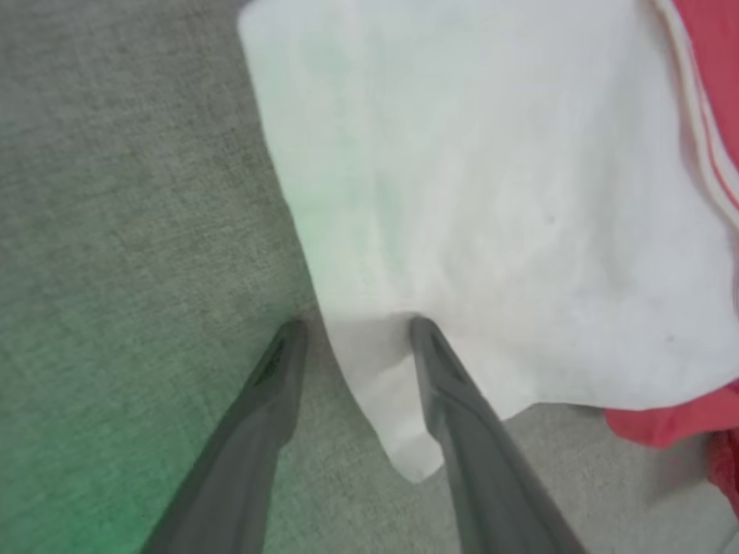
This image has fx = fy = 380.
What's the depth of point (x=85, y=460) in this frame? Answer: 7.5 centimetres
What's the depth of point (x=153, y=452) in this frame? Answer: 8.0 centimetres
What's the depth of point (x=241, y=98) in this frame? Answer: 7.5 centimetres
What's the depth of point (x=133, y=117) in this frame? Answer: 6.8 centimetres
What's the depth of point (x=21, y=392) in this frame? Answer: 6.9 centimetres
